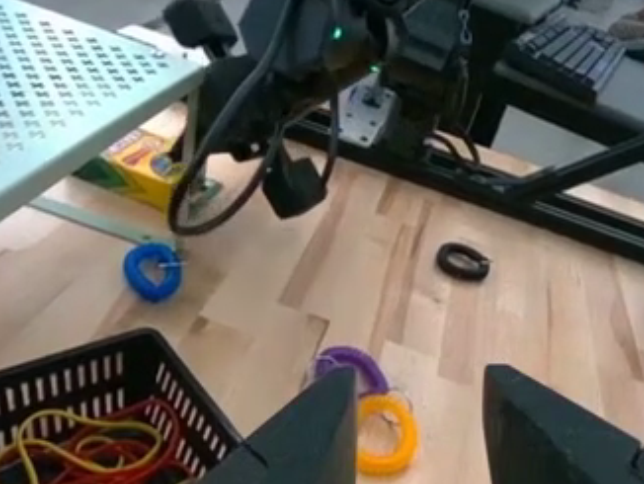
From the hand's current position, the black basket at (127, 370) is to the left.
The approach-axis offset between the TCP and the black basket at (127, 370) is 215 millimeters.
